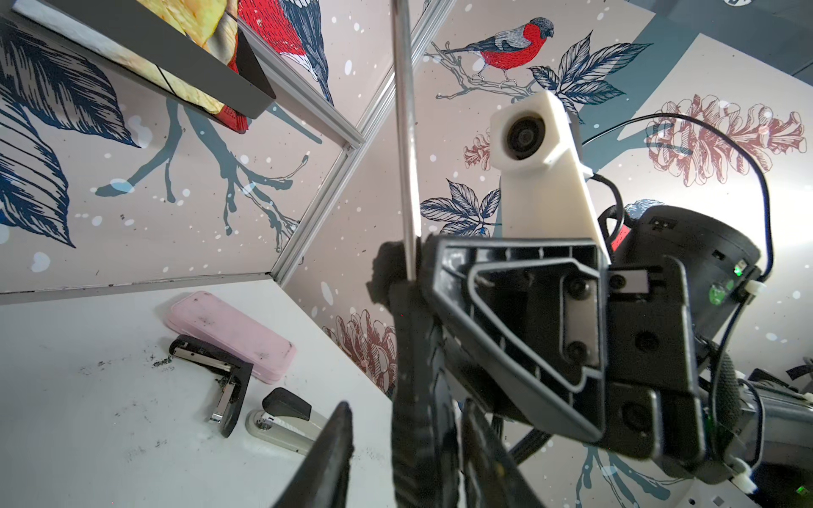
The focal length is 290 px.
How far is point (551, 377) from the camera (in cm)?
8.8
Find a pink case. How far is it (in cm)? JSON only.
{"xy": [204, 318], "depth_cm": 46.7}
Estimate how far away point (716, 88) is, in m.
0.521
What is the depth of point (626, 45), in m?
0.570
